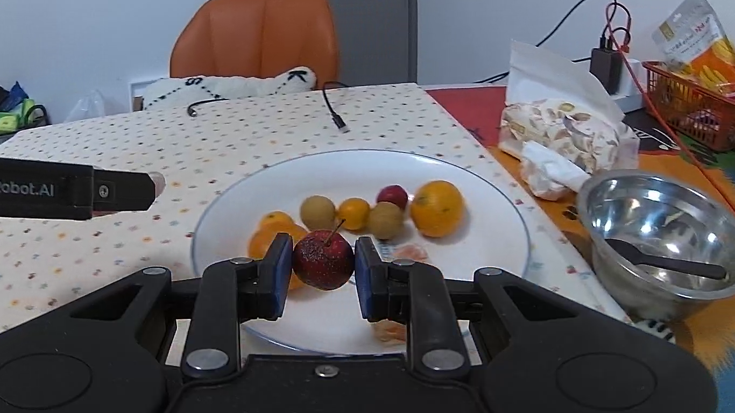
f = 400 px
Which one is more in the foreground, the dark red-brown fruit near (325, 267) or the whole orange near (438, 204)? The dark red-brown fruit.
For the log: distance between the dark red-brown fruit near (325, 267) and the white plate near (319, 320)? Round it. About 4 in.
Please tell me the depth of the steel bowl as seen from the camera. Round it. About 9 in.
